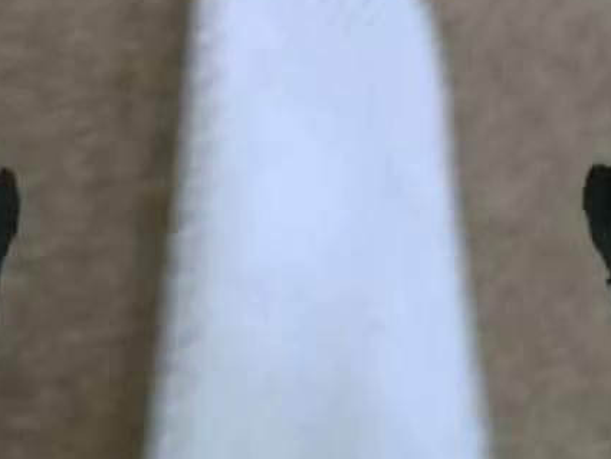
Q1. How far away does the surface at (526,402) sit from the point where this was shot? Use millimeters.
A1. Its depth is about 197mm.

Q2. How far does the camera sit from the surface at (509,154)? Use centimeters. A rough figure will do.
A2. It's roughly 22cm from the lens.

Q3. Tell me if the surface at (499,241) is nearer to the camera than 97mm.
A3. no

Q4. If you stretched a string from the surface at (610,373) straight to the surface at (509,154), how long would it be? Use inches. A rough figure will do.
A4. Roughly 2in in a straight line.

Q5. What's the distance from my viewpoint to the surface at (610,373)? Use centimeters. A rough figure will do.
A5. Around 22cm.

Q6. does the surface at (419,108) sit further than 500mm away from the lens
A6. no

